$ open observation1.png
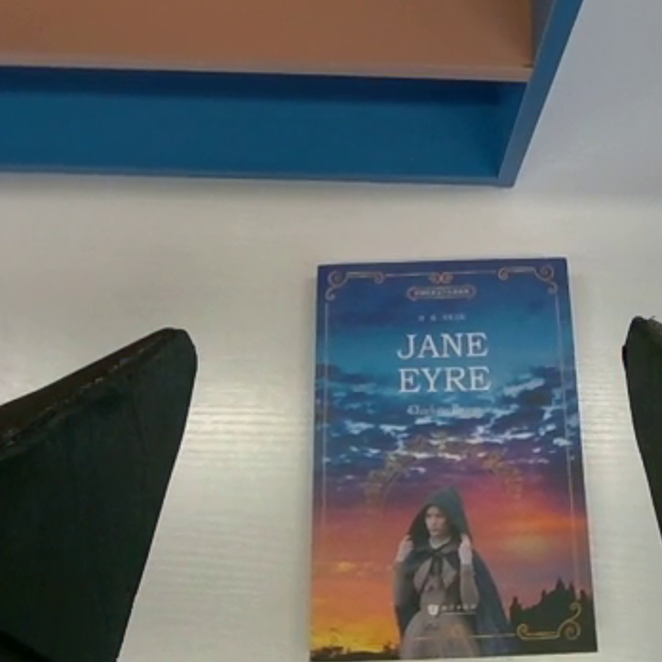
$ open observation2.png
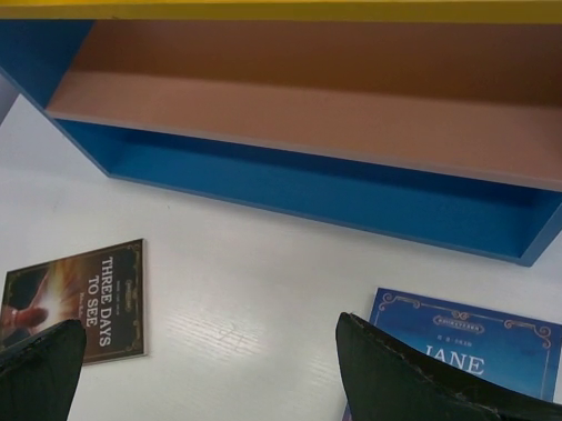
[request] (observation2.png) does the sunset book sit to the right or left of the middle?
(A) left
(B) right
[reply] (A) left
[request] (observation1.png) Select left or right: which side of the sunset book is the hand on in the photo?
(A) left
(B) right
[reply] (A) left
